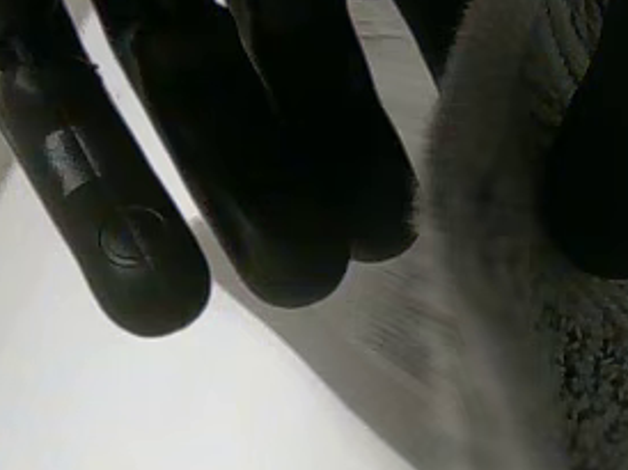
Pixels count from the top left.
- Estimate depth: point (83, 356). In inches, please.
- 16.6 inches.
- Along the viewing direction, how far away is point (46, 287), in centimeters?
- 50.0 centimeters.
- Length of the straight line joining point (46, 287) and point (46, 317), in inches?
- 1.0 inches.
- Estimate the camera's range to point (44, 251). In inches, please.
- 20.8 inches.
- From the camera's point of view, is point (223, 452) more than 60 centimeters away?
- No.
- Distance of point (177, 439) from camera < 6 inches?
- No.
